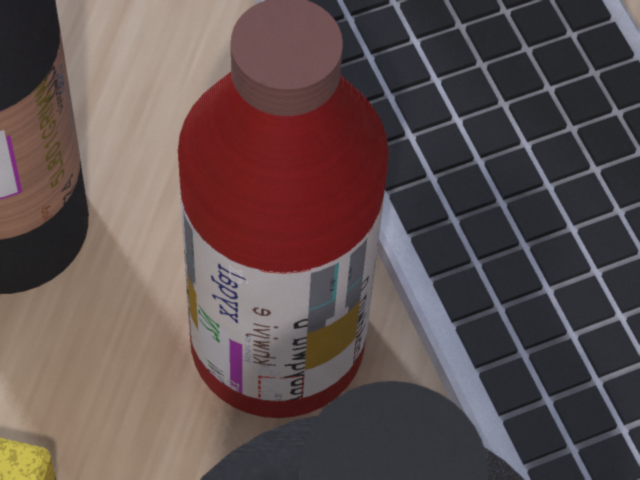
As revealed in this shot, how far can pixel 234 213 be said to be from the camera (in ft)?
1.703

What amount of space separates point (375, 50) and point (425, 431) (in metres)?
0.407

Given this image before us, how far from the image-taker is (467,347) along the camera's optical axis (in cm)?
62.8

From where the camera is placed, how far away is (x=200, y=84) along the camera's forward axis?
0.697 metres

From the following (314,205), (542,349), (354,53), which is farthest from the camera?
(354,53)

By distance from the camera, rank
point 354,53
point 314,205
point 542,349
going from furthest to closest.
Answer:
point 354,53
point 542,349
point 314,205

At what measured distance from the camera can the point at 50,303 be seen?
2.132 ft

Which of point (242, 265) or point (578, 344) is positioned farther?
point (578, 344)

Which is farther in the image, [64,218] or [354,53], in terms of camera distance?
[354,53]

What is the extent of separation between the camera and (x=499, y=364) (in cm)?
62.9

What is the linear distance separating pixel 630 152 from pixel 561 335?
0.080m

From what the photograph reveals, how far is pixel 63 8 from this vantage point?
712 mm

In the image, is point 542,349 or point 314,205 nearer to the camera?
point 314,205

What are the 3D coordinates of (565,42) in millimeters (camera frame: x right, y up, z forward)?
(93, 75, 691)

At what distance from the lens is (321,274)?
54.3 centimetres

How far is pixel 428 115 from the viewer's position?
2.209ft

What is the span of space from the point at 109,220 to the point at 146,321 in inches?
1.72

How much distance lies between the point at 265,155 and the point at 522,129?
0.626 ft

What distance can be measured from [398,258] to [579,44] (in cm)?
11.8

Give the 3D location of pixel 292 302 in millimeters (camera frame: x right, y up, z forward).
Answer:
(-8, -19, 554)

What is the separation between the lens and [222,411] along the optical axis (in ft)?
2.073

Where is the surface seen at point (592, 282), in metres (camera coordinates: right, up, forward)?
(0.096, -0.015, 0.642)

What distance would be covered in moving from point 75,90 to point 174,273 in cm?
8.8
